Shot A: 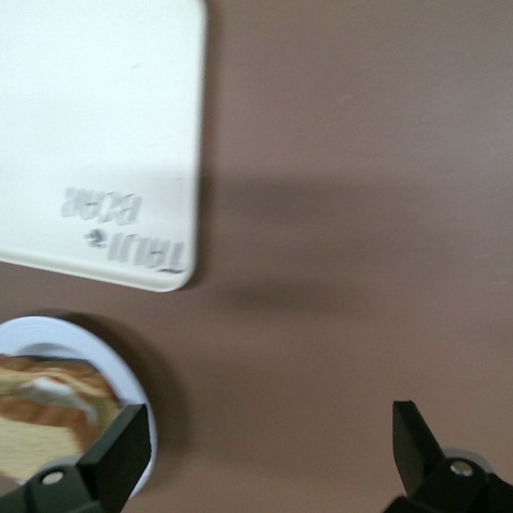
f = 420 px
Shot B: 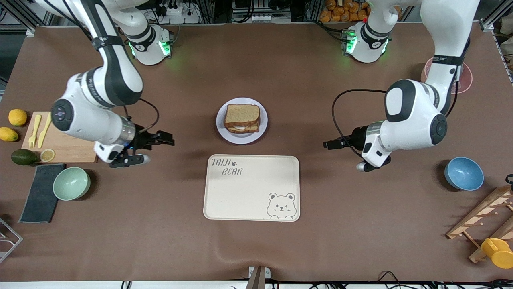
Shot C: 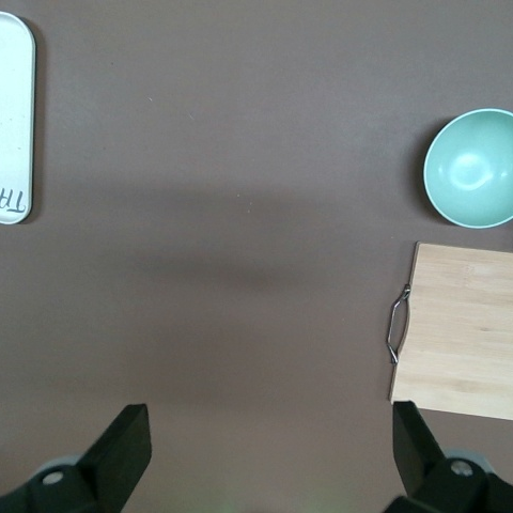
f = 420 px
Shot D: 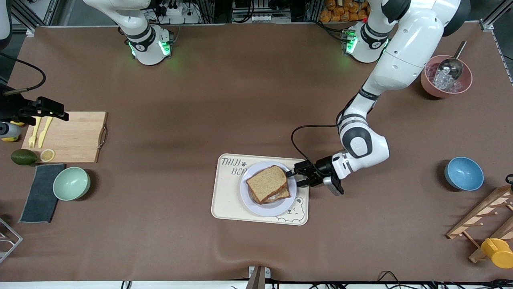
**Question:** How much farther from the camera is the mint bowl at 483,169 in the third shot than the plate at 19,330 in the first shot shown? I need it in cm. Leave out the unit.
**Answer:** 9.6

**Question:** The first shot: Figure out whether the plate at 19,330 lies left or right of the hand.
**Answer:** left

